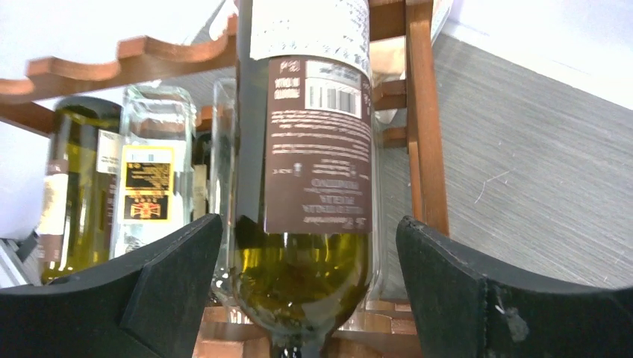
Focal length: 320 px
The rack at <152, 60> is positioned to the gripper's left.
The arm's lateral step to align the jaws with the label at <317, 189> is 5 mm right.
I need to move sideways to line up with the wine bottle at <154, 192>, and the move is 142 mm left.
The forward distance from the fingertips along the gripper's axis to the wine bottle at <154, 192> is 102 mm.
